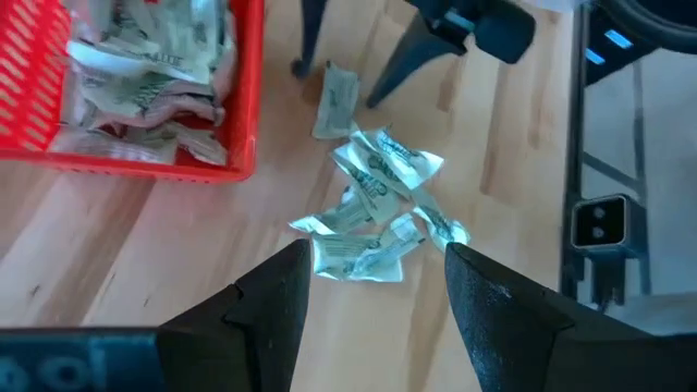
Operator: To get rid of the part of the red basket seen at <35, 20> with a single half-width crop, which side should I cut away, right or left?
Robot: left
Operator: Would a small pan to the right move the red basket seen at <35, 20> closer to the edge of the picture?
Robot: yes
